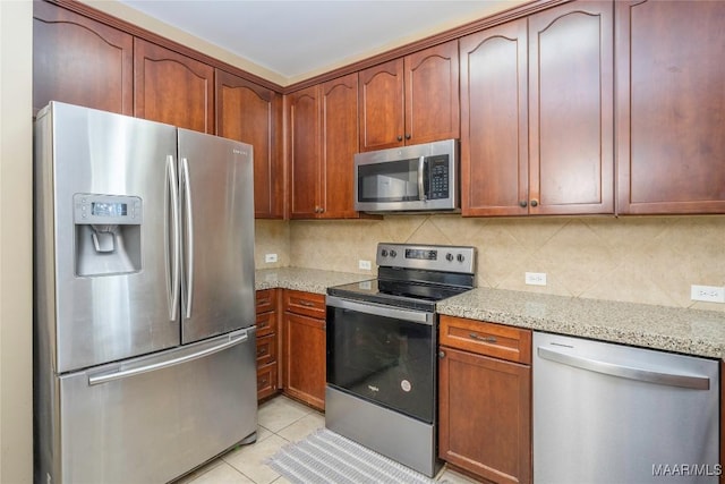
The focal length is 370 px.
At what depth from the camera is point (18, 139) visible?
1587 millimetres

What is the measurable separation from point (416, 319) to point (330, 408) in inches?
36.7

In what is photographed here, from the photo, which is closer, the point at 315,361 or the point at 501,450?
the point at 501,450

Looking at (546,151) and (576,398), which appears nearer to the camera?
(576,398)

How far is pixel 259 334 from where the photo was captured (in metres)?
2.53

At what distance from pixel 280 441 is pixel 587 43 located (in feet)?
8.76

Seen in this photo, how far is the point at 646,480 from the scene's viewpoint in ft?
4.46

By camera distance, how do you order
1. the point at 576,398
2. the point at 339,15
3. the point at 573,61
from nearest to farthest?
the point at 576,398
the point at 573,61
the point at 339,15

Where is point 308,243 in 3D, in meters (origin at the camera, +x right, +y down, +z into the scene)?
(-0.47, 0.01, 3.27)

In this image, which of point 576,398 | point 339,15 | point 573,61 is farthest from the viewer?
point 339,15

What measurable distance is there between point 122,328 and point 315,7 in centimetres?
201

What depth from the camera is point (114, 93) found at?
2.01 m

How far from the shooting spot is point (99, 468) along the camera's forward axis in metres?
1.56

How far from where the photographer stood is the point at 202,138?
190 centimetres

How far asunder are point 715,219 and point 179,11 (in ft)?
10.0

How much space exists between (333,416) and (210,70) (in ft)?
7.76

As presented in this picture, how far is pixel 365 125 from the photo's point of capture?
8.20 ft

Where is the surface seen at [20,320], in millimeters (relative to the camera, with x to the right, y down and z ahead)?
(-1466, 336, 1594)

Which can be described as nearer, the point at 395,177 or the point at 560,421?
the point at 560,421

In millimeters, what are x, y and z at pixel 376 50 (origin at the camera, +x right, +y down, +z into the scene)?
(105, -1416, 2746)

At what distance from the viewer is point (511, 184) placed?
1.94m

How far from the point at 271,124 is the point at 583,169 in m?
2.15

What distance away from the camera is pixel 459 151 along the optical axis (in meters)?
2.11
